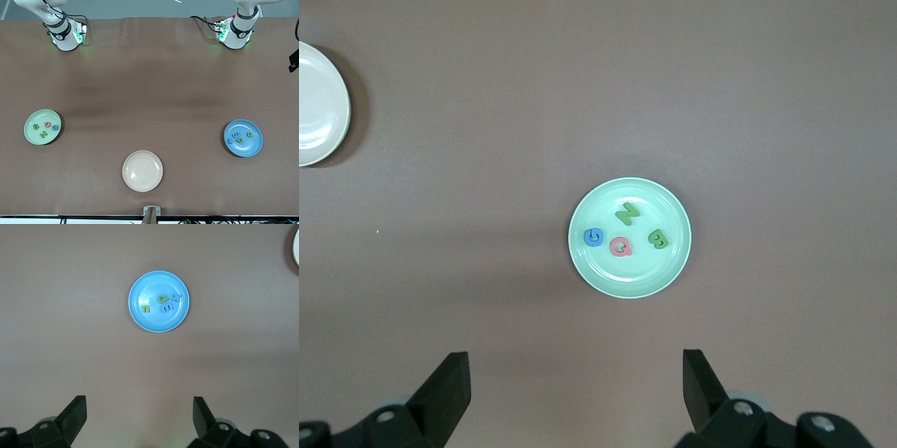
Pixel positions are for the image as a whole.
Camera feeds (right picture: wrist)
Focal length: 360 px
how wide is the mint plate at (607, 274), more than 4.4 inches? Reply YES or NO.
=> YES
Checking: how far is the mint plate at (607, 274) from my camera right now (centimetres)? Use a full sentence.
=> The z-distance from the camera to the mint plate at (607, 274) is 60.5 centimetres.
